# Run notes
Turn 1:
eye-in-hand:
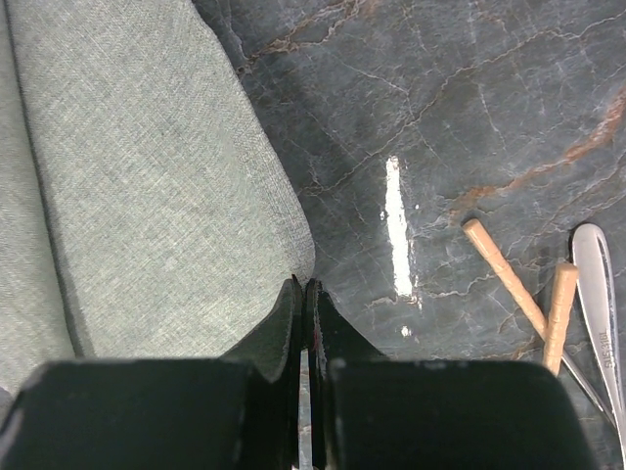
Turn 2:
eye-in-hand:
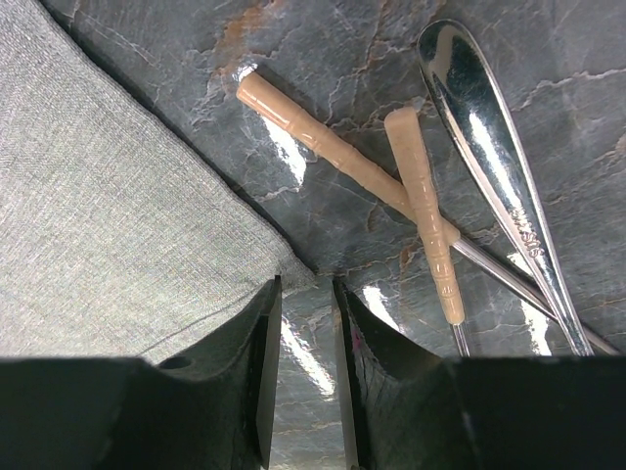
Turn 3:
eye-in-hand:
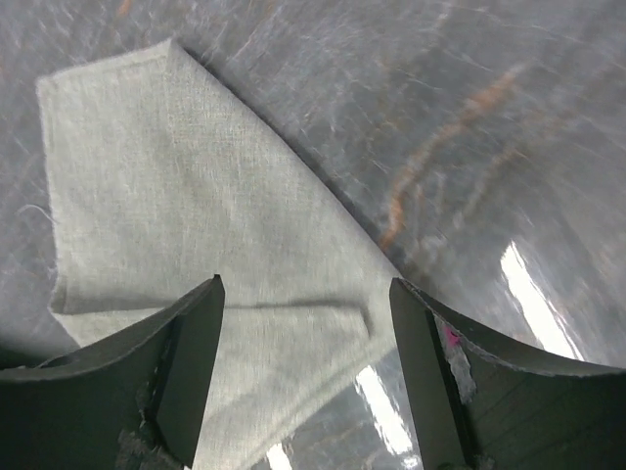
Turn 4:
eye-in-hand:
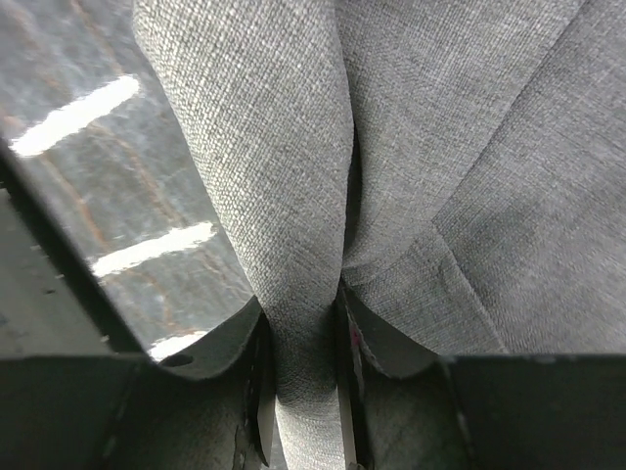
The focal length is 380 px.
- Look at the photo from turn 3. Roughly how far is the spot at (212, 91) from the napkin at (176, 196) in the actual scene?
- 8.4 centimetres
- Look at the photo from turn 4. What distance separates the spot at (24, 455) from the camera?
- 3.0 centimetres
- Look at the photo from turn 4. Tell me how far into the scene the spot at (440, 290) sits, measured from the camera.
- 14.3 centimetres
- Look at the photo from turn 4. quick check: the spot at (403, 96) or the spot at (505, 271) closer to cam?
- the spot at (403, 96)
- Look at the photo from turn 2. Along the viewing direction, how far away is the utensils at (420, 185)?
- 10.2 centimetres
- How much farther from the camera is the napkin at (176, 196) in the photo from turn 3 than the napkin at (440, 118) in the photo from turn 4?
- 17.0 centimetres
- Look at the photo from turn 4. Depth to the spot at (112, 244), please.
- 17.9 centimetres
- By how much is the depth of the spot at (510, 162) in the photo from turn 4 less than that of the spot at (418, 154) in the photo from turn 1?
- 5.1 centimetres
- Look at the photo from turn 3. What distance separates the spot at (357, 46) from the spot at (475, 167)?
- 9.9 centimetres
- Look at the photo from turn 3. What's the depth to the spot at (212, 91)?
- 24.1 centimetres
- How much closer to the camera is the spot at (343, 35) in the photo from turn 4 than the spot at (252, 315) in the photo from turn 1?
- 9.3 centimetres
